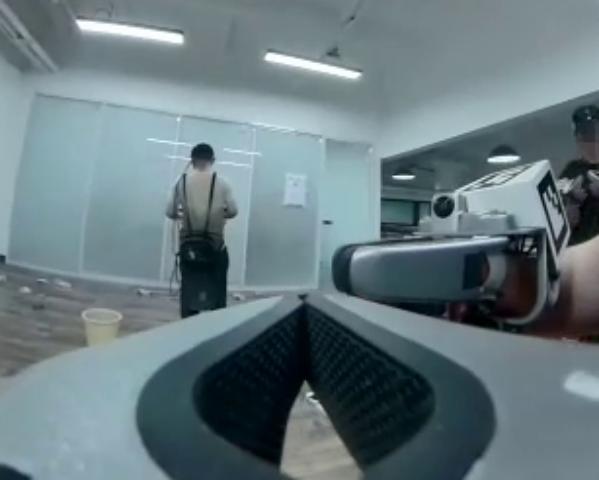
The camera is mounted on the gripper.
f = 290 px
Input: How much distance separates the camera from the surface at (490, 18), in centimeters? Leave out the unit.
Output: 251.4
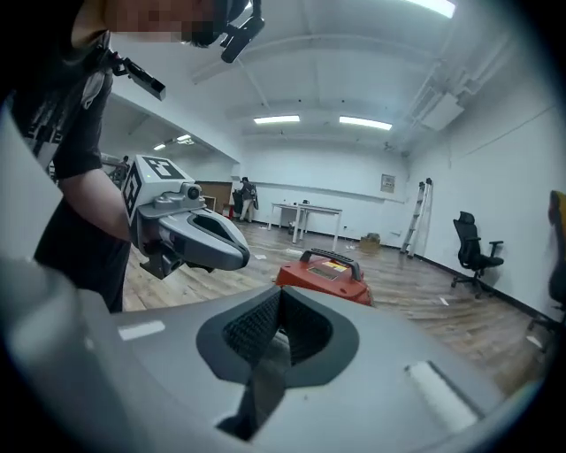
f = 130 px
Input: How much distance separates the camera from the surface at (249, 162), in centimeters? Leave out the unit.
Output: 518.3
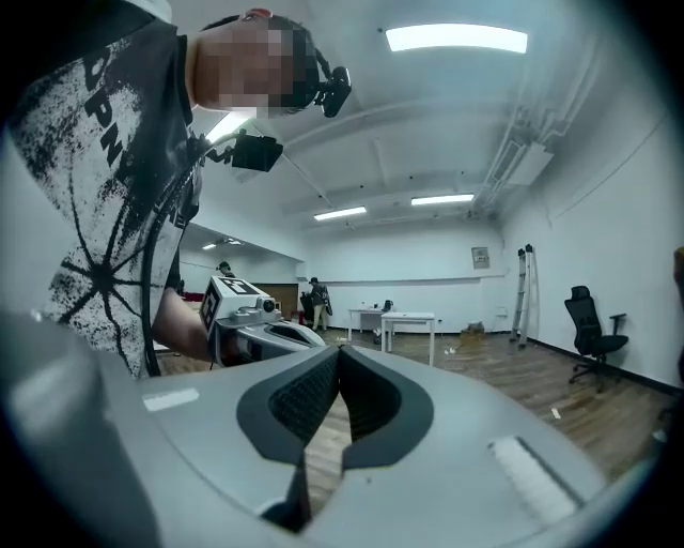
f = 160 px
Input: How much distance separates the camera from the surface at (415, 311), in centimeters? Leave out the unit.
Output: 424.5
